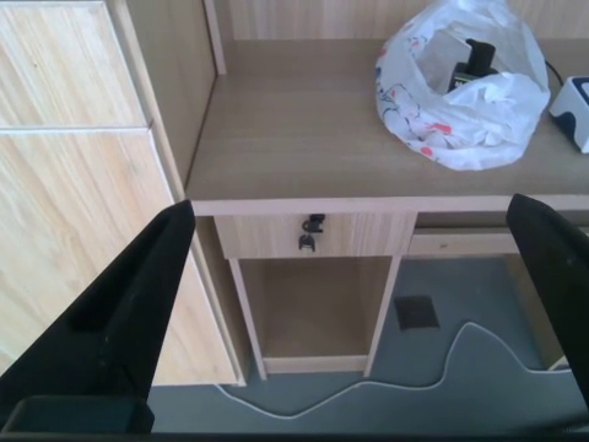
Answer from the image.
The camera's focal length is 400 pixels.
Guess how far the shopping bag at x=458, y=104 is from the lens. Give it in cm. Return JSON.
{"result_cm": 48.5}
how far is the surface at x=287, y=43 from the shopping bag at x=458, y=104 in real life
Give it in cm. Return JSON.
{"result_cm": 42.2}
So how far away from us is the surface at x=458, y=361 in this picture (cm)? Return JSON.
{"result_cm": 103.4}
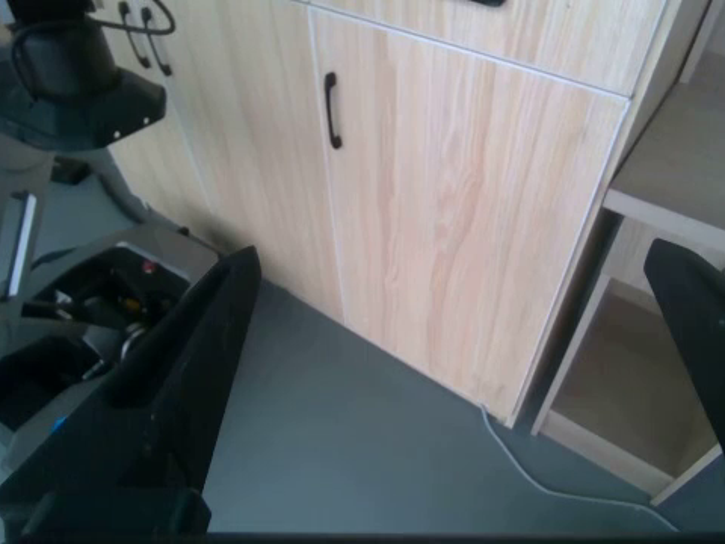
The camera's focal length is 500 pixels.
Guess how far the cabinet doors at x=465, y=197 is from the lens. Give it in cm. Return JSON.
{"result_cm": 70.5}
how far is the cabinet doors at x=465, y=197 from the surface at x=366, y=473 in real life
Give it in cm. Return JSON.
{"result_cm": 62.7}
So how far away from us is the surface at x=472, y=431 in this picture (cm)? Return JSON.
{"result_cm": 105.9}
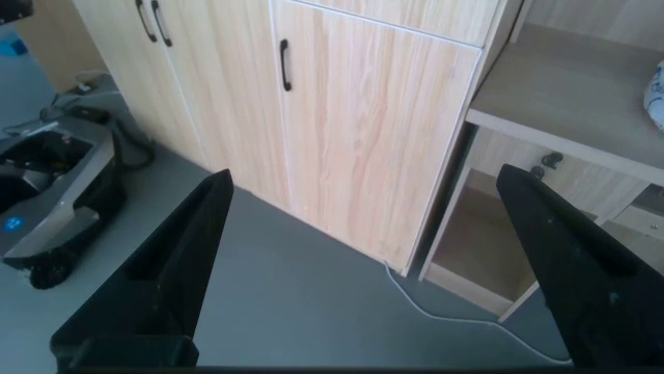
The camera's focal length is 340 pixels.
Guess how far the pale wood cabinet doors at x=353, y=114 is from the lens. Give it in cm. Return JSON.
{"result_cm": 77.2}
how far is the surface at x=51, y=184 from the pale wood cabinet doors at x=353, y=114 in real life
Give it in cm. Return JSON.
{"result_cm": 107.0}
So how far away from us is the surface at x=51, y=184 in this picture (cm)? Return JSON.
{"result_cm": 114.4}
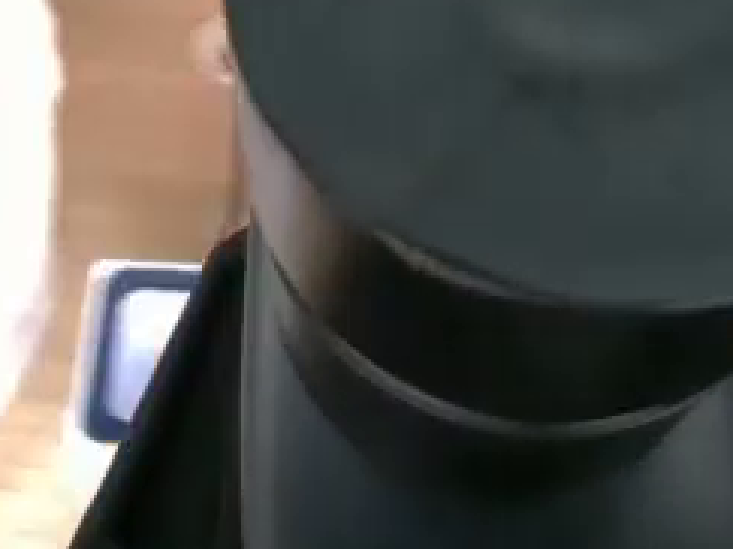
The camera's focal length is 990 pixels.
Guess how far the surface at x=411, y=517 is from the lens. Give it in cm. Return JSON.
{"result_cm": 6.9}
how far is the surface at x=698, y=487 from the surface at x=134, y=529 in real life
Give it in cm. Return JSON.
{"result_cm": 4.7}
So how far away from us is the surface at x=179, y=76 in this picture (cm)? Return JSON.
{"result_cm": 60.8}
